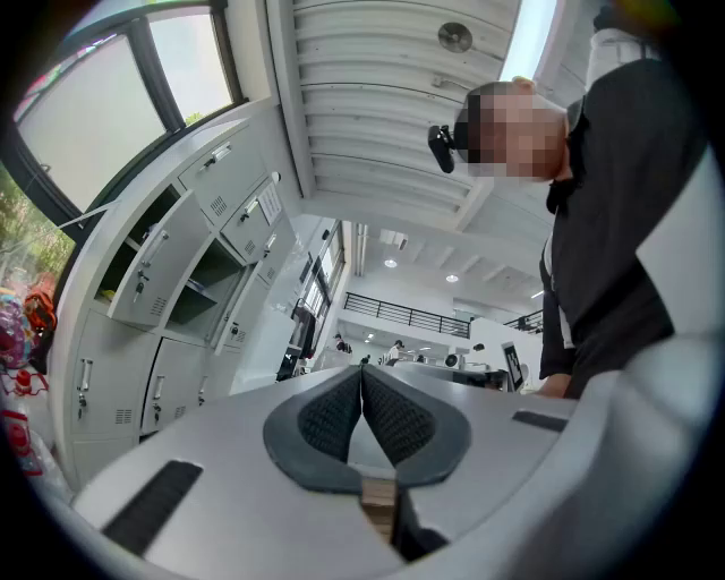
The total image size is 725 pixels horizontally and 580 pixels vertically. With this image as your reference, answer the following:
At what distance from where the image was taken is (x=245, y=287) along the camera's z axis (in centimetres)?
62.1

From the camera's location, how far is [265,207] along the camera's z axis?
0.85m

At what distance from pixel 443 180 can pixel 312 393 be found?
206.3 centimetres

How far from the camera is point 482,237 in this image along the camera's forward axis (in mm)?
1775

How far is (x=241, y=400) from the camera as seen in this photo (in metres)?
0.06

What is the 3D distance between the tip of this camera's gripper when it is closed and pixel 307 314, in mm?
2919

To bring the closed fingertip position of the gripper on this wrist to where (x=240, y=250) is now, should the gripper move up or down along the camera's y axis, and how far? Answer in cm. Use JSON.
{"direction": "up", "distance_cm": 24.1}

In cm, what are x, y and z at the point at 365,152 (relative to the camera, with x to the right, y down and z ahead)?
(4.0, -137.9, 147.7)

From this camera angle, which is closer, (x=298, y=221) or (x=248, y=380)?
(x=248, y=380)

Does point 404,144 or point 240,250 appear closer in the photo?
point 240,250

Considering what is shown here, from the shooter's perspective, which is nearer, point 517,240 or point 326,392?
point 326,392

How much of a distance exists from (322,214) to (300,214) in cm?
30.5

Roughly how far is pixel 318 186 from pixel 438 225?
1576 mm

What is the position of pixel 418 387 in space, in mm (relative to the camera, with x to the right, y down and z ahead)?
(29, 51, 76)

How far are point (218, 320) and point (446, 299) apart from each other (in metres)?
6.61

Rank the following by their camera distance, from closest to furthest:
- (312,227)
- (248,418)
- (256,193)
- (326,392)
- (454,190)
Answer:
(248,418), (326,392), (256,193), (454,190), (312,227)

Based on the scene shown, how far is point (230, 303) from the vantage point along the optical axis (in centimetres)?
64.3

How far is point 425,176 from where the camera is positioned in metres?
1.54

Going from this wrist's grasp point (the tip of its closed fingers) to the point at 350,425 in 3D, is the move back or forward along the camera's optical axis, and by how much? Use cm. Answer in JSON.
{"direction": "back", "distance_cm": 1.9}

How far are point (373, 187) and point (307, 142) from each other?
0.90 m

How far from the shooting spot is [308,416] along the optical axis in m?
0.06

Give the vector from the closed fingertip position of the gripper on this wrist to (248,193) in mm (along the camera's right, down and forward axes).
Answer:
(-567, -522, 585)

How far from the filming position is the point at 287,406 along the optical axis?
0.204 ft

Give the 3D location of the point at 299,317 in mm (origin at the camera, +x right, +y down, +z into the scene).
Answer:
(-1012, 502, 2685)

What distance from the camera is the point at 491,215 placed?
164.2cm

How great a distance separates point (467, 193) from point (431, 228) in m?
0.57

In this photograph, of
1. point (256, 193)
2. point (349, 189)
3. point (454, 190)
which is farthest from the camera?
point (349, 189)
